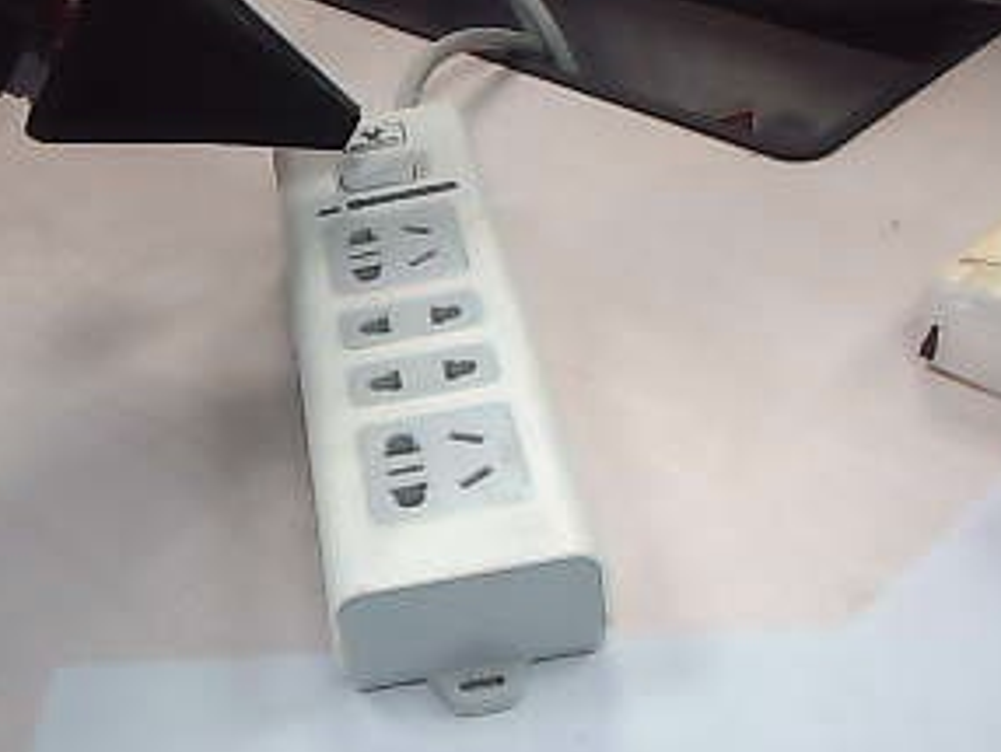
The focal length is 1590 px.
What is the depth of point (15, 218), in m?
0.51
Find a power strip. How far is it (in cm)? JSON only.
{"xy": [460, 557], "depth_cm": 31.6}
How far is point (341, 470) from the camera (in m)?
0.34
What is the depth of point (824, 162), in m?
0.47
